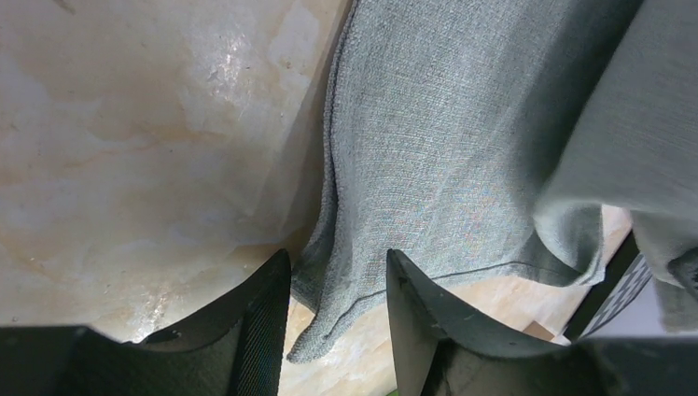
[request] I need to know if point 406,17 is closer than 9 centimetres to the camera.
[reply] nope
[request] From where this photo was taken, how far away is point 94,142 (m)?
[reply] 0.092 metres
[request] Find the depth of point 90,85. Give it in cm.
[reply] 8.6 centimetres
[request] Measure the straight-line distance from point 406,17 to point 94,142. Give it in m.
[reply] 0.096 metres
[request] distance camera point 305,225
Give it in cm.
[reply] 14.9 centimetres
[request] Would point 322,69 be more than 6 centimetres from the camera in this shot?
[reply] yep
